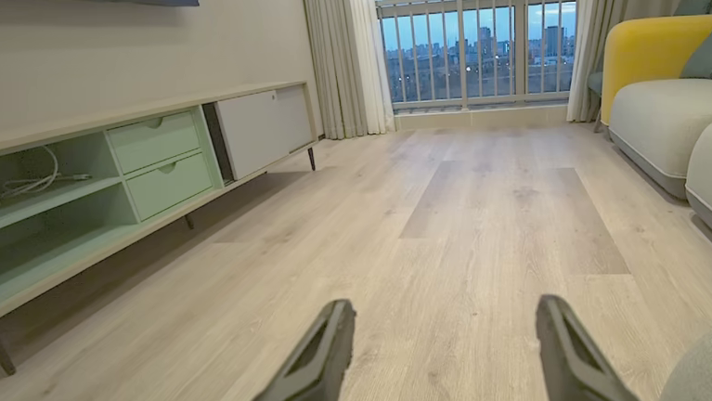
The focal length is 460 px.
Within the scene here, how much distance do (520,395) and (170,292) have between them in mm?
1143

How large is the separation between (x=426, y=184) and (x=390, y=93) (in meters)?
2.112

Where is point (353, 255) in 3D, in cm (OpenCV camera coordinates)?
(-0.6, 19.4, 161.1)

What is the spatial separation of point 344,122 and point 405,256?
105.17 inches

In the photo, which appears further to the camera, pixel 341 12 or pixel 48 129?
pixel 341 12

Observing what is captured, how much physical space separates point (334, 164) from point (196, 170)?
126.7 centimetres

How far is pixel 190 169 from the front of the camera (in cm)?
186.8

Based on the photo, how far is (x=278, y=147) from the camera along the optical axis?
2.469 meters

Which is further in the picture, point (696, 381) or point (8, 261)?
point (8, 261)

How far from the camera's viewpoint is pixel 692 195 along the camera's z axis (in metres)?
1.376

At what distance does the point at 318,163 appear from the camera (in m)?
3.194

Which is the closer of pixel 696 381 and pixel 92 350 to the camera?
pixel 696 381

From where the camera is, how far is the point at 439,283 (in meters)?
1.315

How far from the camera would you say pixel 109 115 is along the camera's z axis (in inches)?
60.50

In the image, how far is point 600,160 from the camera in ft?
7.604

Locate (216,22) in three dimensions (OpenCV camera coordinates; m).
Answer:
(-0.724, -0.942, 2.721)

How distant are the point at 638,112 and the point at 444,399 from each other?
5.841 ft

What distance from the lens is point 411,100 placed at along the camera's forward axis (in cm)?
430.7

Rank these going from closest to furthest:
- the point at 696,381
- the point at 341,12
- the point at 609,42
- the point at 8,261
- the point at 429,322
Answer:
the point at 696,381
the point at 429,322
the point at 8,261
the point at 609,42
the point at 341,12

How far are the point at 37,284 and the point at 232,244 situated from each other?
696mm

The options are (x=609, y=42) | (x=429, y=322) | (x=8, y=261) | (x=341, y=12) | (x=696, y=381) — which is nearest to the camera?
(x=696, y=381)

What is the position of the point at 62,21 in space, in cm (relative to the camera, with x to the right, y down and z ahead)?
(-100.4, -61.5, 183.6)

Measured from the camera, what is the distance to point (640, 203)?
1.642 m
